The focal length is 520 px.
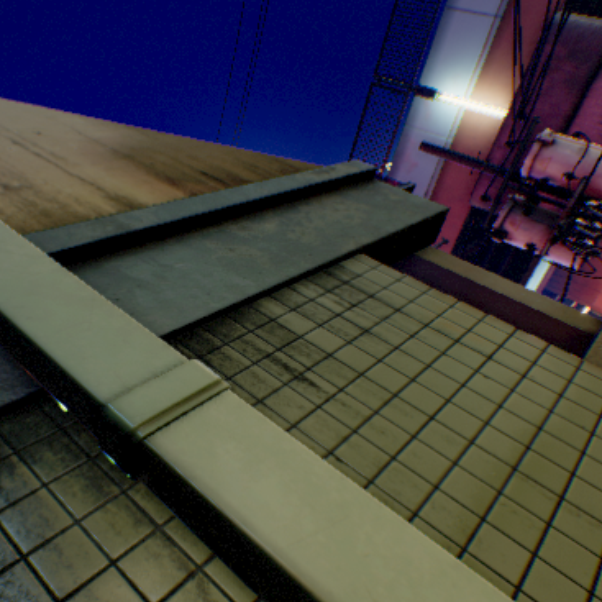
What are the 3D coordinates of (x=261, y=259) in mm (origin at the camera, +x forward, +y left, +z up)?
(2474, 199, 186)

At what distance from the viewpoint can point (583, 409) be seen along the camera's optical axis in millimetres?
2111

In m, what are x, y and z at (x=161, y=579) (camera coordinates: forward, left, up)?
(1.09, 0.31, -0.62)

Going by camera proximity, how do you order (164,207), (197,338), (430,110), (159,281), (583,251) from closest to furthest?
(197,338) < (159,281) < (164,207) < (583,251) < (430,110)

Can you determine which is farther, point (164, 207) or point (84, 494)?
point (164, 207)

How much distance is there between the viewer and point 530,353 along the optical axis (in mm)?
2383

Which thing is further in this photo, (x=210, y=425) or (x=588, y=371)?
(x=588, y=371)

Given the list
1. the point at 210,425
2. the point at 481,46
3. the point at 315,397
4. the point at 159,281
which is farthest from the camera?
the point at 481,46

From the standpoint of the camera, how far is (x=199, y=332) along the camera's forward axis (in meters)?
1.92

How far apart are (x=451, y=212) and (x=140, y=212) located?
14.1 meters

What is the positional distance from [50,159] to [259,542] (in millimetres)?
2877

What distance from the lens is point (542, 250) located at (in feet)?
32.4

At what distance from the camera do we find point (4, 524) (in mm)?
1086

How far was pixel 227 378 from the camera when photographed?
5.70 feet

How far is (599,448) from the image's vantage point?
6.32 ft

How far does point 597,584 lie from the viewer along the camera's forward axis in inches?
56.1

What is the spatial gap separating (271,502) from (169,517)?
339 millimetres

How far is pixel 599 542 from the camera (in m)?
1.55

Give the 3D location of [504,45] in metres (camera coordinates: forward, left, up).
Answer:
(13.75, -4.61, 5.97)

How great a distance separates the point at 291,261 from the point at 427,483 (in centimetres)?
127

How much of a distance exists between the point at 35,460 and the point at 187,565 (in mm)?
487

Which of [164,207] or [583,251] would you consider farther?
[583,251]

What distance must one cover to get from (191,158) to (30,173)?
1.15 meters
